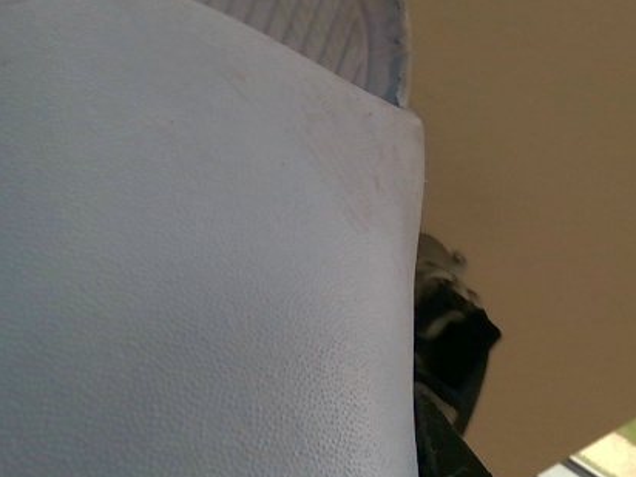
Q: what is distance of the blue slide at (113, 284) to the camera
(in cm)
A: Roughly 6.4 cm
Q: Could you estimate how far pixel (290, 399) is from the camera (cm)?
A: Roughly 6.5 cm
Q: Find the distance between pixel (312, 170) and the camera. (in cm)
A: Roughly 8.2 cm
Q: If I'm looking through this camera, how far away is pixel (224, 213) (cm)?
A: Roughly 7.2 cm
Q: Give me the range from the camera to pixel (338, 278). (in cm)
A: Roughly 7.6 cm
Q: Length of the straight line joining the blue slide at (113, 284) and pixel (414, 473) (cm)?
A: Roughly 4.1 cm
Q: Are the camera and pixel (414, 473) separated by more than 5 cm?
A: Yes
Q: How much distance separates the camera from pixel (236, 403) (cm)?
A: Roughly 6.3 cm
